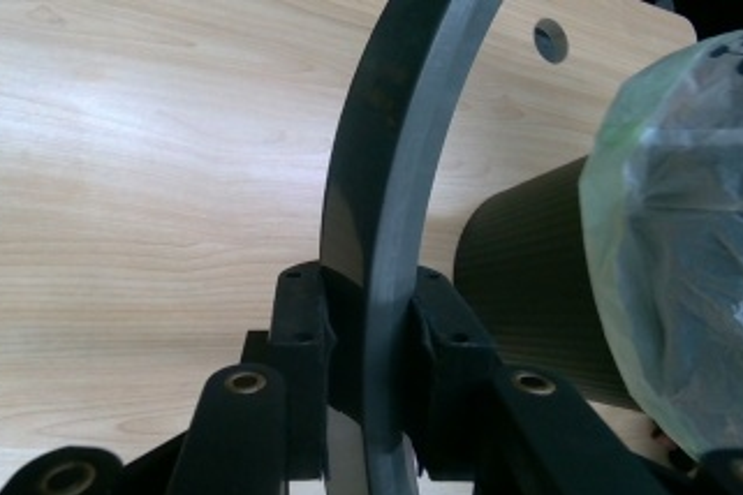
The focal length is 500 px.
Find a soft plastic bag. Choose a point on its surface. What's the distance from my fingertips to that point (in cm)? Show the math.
Where the fingertips would meet: at (351, 312), depth ≈ 11.4 cm
Soft plastic bag: at (690, 170), depth ≈ 24.2 cm
Forward = object depth - fingertip depth = 24.2 - 11.4 = 12.8 cm
Right of the fingertips ≈ 17.6 cm
Down from the fingertips ≈ -6.0 cm
Total distance = √(forward² + right² + down²) = √(12.8² + 17.6² + (-6.0)²) = 22.6 cm
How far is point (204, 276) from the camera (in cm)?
37.2
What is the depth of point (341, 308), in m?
0.091
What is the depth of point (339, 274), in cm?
9.1
